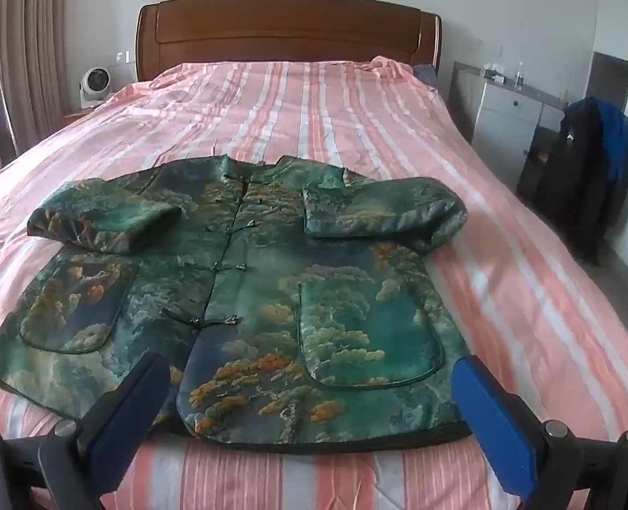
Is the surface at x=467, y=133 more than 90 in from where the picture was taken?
nope
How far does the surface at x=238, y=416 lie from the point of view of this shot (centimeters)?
24.4
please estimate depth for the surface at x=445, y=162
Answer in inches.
33.7
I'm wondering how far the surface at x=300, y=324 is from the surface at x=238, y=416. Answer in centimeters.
11.9
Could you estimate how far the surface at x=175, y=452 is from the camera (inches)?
9.3
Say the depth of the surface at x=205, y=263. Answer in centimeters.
41.3
